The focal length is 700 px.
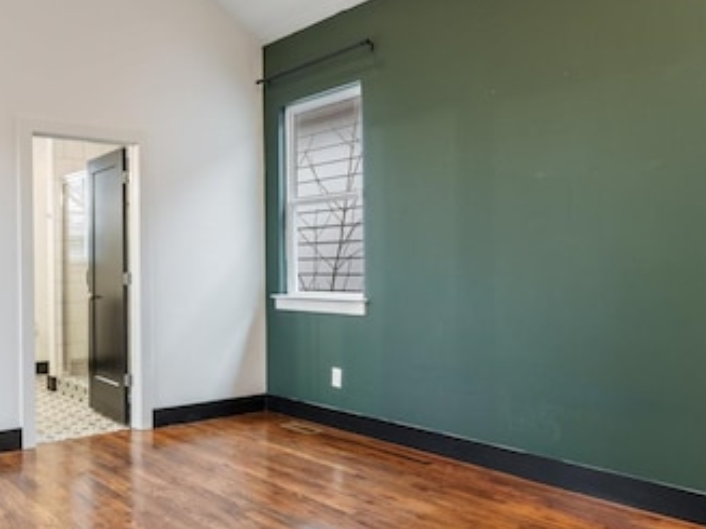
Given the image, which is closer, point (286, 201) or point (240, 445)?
point (240, 445)

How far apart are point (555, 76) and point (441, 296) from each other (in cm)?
130

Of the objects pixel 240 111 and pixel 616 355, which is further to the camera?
pixel 240 111

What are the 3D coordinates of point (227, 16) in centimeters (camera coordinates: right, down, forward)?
(-92, -182, 505)

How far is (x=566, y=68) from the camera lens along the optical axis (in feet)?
12.0

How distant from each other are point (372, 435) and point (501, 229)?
60.9 inches

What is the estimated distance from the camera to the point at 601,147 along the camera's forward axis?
11.6ft

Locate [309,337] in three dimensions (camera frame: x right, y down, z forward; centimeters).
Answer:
(-32, 52, 495)

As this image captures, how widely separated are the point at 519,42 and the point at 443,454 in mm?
2260

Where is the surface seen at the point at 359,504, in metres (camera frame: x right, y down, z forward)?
(0.01, 1.10, 3.27)

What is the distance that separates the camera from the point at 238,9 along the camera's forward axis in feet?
16.4

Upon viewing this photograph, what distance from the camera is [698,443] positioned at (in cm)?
325

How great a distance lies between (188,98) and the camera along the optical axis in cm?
481

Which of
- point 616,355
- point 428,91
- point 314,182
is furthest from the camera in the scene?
point 314,182

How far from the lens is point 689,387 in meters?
3.28

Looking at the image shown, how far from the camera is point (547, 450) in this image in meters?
3.72

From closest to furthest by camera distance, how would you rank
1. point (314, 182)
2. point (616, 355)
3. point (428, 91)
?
point (616, 355), point (428, 91), point (314, 182)

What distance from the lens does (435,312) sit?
4.21 meters

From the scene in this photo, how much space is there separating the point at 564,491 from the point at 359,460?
104 centimetres

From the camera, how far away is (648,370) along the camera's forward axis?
3.39m

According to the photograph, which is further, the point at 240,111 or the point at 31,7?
the point at 240,111

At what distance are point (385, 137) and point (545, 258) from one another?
1.27 metres

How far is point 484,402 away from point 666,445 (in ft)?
2.93
